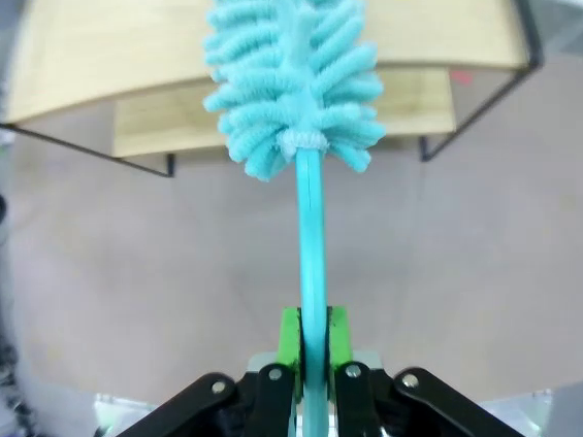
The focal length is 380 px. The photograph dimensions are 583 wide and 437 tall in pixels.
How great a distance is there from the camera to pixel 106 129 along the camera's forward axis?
2.081 feet

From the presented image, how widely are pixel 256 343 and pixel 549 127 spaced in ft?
1.86

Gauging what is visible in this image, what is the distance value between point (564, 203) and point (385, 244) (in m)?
0.29

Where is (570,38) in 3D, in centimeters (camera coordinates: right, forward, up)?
(47.3, 45.7, 30.5)

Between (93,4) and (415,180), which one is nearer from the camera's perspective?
(93,4)

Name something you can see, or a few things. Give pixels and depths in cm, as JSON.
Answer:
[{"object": "top board", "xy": [121, 46], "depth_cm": 24.5}]

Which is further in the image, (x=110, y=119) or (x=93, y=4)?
(x=110, y=119)

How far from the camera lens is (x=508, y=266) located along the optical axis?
0.48 meters

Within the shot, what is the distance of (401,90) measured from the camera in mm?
370

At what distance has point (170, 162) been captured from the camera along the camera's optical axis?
0.60 meters

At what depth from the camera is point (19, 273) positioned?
682 millimetres

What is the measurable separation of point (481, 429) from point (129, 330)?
655 millimetres

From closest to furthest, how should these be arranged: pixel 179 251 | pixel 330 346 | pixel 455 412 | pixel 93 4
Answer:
pixel 455 412, pixel 330 346, pixel 93 4, pixel 179 251

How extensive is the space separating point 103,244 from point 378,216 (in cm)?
48.0

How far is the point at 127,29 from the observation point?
245 mm

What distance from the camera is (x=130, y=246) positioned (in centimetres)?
61.7

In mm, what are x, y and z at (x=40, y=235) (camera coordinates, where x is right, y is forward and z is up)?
(-523, 667, -35)

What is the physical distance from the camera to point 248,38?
14.5cm
